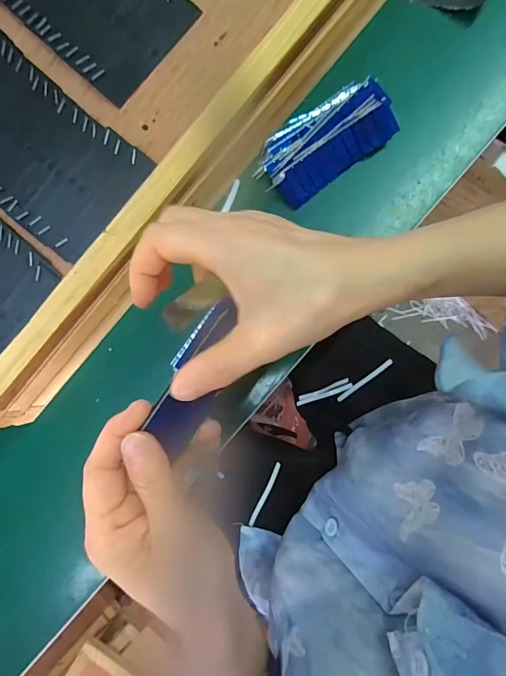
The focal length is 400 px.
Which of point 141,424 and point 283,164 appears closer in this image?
point 141,424

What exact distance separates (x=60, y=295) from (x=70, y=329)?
2.8 centimetres

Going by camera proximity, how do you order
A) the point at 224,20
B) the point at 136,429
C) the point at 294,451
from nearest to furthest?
the point at 136,429, the point at 224,20, the point at 294,451

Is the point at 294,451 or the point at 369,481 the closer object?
the point at 369,481

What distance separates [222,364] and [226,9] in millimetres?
269

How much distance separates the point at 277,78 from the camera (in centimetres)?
27.5

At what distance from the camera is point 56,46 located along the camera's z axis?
11.70 inches

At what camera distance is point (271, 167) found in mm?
311

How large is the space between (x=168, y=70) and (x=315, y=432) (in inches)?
15.82

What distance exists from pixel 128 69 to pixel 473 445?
332mm

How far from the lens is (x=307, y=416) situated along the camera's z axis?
507 millimetres

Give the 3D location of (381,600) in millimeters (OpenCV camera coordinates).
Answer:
(77, 156, 238)

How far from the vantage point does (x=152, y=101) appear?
28.8 centimetres

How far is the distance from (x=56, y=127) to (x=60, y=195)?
5.1 cm

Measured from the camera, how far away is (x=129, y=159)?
11.11 inches

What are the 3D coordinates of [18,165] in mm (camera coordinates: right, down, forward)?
(-169, -124, 288)

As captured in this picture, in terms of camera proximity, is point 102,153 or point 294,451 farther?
point 294,451

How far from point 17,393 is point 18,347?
0.037 metres

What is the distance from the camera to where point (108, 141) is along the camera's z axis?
0.284 m

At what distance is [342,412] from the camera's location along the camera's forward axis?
0.487 meters

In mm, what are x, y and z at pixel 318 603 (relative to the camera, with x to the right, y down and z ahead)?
(42, 169, 255)

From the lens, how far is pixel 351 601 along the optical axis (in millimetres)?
244

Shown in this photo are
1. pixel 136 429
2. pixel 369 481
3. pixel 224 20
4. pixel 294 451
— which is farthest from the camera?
pixel 294 451
